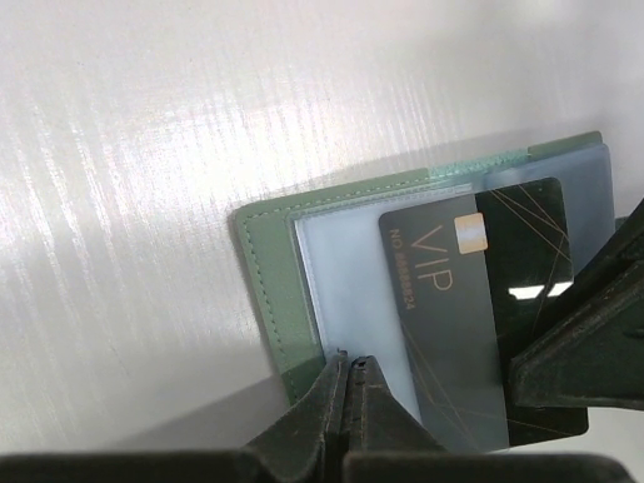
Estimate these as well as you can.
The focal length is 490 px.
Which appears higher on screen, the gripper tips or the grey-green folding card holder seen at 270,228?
the grey-green folding card holder seen at 270,228
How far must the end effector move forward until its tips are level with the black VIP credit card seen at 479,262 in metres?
0.022
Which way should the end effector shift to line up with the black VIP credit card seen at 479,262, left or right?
right
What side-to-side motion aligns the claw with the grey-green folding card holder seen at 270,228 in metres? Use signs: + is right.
-0.024
